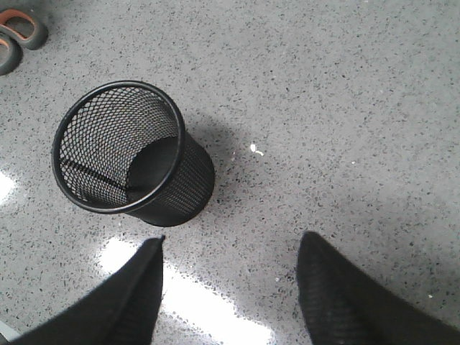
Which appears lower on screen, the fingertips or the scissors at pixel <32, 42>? The fingertips
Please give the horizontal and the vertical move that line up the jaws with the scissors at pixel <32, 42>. Left: 8.3 inches, up: 2.4 inches
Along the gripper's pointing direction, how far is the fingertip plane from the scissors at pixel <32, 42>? 12.1 inches
